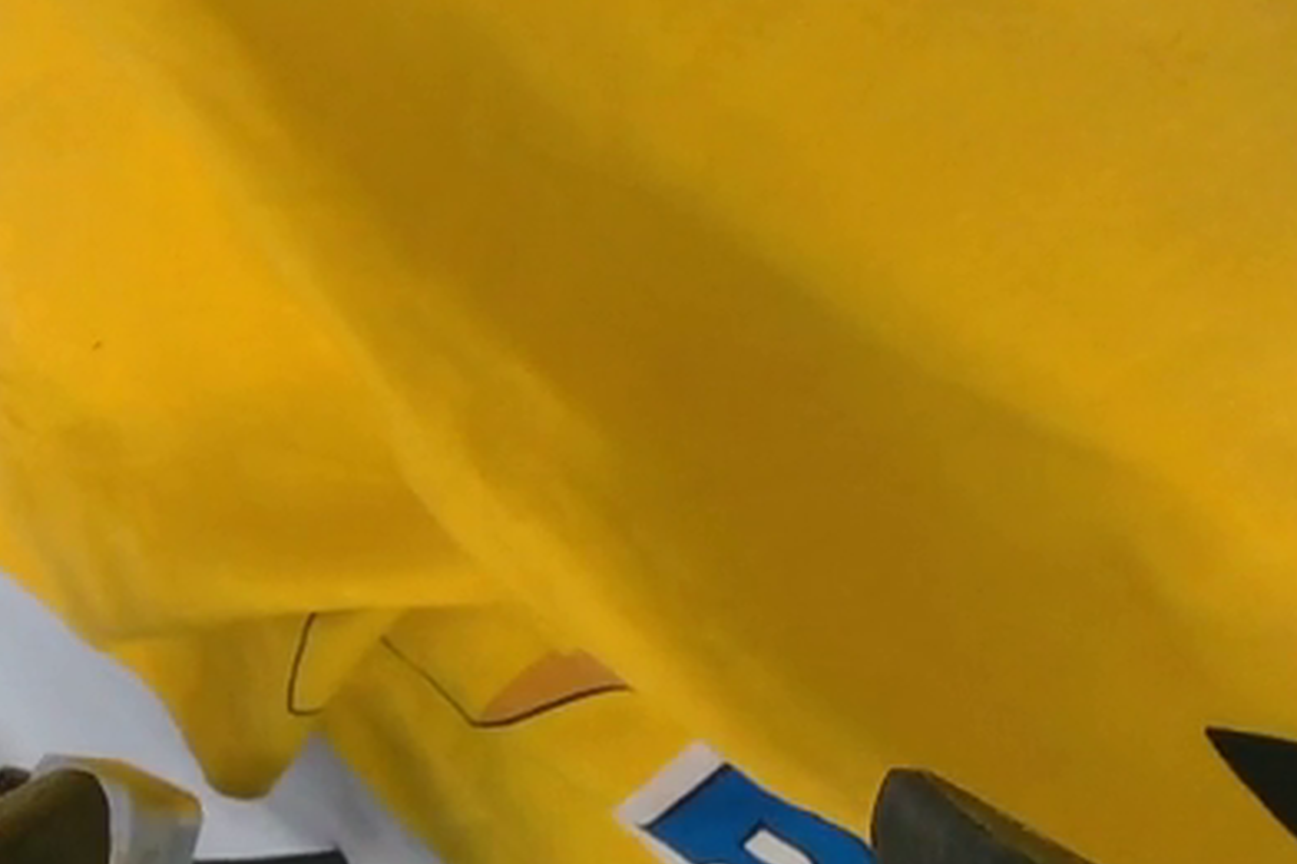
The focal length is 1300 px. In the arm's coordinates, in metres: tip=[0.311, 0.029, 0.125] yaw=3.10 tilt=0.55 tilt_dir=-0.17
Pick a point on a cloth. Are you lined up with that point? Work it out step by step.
Cloth: at (825, 292)
Where the gripper would land: (839, 326)
Error right in the picture: about -0.003 m
Error up in the picture: about 0.006 m
Picture right, in the arm's axes = (cos(yaw), sin(yaw)) = (cos(3.10), sin(3.10)) = (-0.999, 0.042)
Picture up, in the arm's axes = (-sin(yaw), cos(yaw)) = (-0.042, -0.999)
Move = error right * picture right + error up * picture up = -0.003 * (-0.999, 0.042) + 0.006 * (-0.042, -0.999) = (0.003, -0.006) m
Goal = tip + move = (0.311, 0.029) + (0.003, -0.006) = (0.314, 0.023) m
Distance to move = sqrt(0.003^2 + (-0.006)^2) = 0.007 m
Lined up (within 0.02 m)? 0.007 < 0.02, so yes
